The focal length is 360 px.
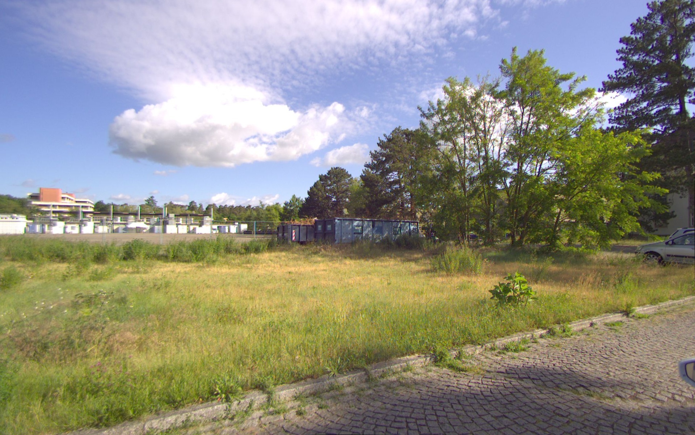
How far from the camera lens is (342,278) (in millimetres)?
9952

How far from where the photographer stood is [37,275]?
32.4 ft

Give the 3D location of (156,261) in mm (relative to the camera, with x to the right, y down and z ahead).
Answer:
(-7224, 1477, 13287)

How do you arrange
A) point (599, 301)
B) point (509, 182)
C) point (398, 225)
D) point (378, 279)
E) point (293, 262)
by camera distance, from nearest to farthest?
point (599, 301) → point (378, 279) → point (293, 262) → point (509, 182) → point (398, 225)

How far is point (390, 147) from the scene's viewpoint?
6258 centimetres

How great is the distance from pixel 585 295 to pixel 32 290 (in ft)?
37.3

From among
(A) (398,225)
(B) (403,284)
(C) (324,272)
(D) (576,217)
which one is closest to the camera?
(B) (403,284)

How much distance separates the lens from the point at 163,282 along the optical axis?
7.90 meters

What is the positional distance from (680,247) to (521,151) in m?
6.91

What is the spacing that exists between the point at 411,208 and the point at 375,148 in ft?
42.3

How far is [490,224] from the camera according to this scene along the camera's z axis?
65.9ft

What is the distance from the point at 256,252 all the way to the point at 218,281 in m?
6.45

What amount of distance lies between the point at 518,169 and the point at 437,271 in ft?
28.3

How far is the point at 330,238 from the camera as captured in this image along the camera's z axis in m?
18.7

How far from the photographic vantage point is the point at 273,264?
13093mm

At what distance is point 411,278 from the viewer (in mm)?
10044

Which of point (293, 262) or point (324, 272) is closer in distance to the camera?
point (324, 272)

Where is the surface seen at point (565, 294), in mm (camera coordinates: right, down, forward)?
(4259, 1414, 7046)

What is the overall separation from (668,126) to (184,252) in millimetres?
33579

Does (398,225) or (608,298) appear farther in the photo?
(398,225)

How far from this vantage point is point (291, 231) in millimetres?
26706

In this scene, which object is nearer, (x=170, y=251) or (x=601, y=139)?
(x=170, y=251)

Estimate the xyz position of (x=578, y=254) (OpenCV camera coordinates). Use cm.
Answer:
(965, 140, 1504)
